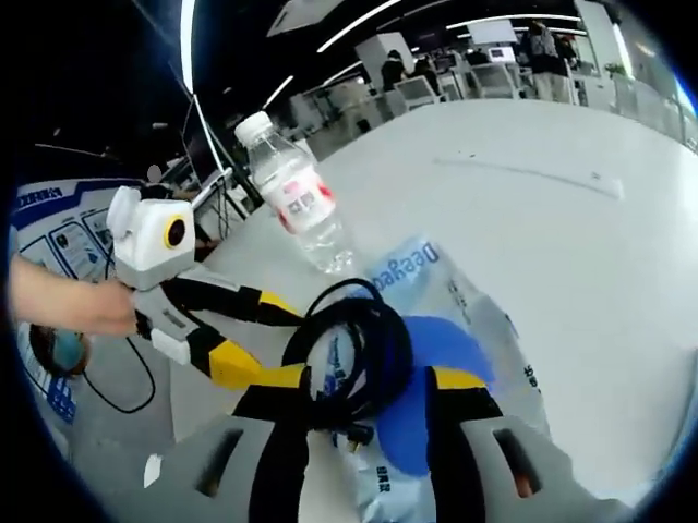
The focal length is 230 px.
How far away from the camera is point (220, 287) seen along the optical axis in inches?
7.12

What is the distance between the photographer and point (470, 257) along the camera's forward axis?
0.603 feet

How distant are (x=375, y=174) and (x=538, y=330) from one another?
36.5cm

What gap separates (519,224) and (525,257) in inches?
1.72

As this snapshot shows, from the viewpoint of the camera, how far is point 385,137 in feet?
1.931

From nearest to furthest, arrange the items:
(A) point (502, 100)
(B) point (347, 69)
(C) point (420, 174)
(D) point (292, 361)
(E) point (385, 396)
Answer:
1. (E) point (385, 396)
2. (D) point (292, 361)
3. (C) point (420, 174)
4. (A) point (502, 100)
5. (B) point (347, 69)

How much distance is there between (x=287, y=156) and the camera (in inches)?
6.78

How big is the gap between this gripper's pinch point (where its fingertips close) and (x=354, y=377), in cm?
2.5

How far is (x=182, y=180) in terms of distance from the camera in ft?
10.996

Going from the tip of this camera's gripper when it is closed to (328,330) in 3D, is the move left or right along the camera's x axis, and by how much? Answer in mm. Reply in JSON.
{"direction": "left", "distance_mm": 42}

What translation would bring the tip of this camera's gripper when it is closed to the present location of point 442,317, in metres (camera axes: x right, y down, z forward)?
(0.041, -0.021, 0.018)

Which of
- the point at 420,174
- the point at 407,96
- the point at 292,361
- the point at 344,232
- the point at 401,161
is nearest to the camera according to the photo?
the point at 292,361

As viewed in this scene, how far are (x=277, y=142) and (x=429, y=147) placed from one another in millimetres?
335

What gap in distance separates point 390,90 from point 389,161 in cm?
300.8

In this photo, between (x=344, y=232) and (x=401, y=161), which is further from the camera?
(x=401, y=161)

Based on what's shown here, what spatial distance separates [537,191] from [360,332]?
24.3cm

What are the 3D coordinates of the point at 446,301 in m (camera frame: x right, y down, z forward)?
(0.057, 0.024, 0.150)

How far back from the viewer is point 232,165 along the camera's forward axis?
21.38 inches

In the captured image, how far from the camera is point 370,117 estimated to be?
140.57 inches

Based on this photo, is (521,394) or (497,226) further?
(497,226)

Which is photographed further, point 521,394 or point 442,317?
point 442,317

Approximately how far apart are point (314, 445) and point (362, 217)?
0.875ft

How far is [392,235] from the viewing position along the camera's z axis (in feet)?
0.823

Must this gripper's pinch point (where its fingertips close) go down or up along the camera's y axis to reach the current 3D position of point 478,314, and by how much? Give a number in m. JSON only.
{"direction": "up", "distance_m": 0.025}

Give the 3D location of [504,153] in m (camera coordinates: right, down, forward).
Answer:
(0.220, -0.178, 0.281)

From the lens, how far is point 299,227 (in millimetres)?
198

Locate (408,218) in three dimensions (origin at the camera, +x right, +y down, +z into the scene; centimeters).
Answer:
(5.1, -5.6, 26.1)
